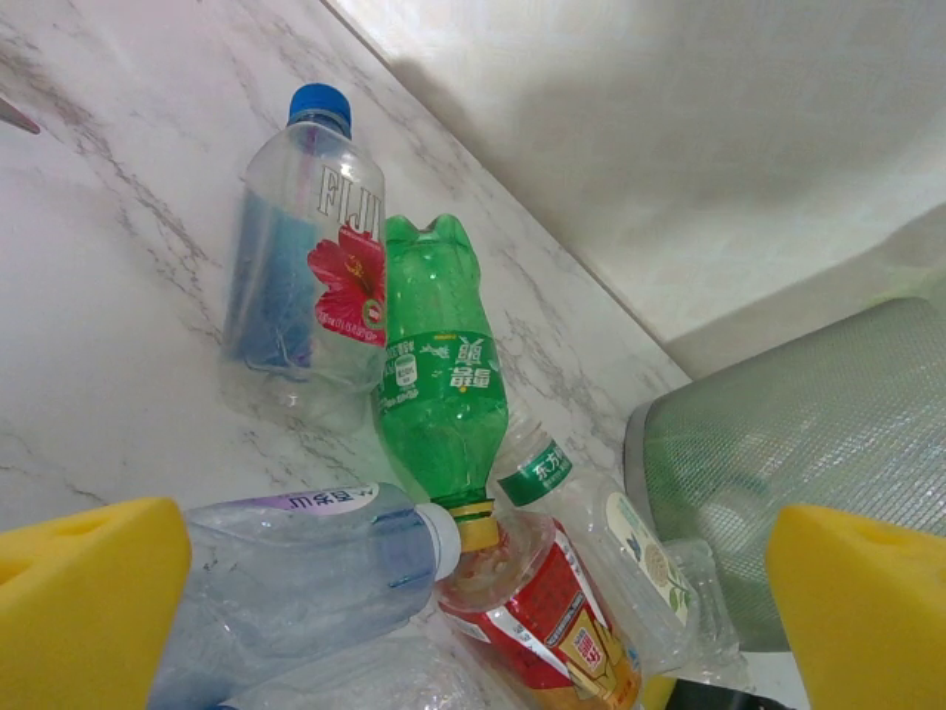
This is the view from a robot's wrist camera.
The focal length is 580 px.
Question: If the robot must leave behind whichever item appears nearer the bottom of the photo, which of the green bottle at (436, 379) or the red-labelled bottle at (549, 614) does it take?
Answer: The green bottle.

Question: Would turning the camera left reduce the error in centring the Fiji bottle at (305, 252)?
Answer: Yes.

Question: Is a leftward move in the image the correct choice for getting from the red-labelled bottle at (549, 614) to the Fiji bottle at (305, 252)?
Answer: Yes.

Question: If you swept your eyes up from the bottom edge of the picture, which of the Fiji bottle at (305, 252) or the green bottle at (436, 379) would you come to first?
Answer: The green bottle.

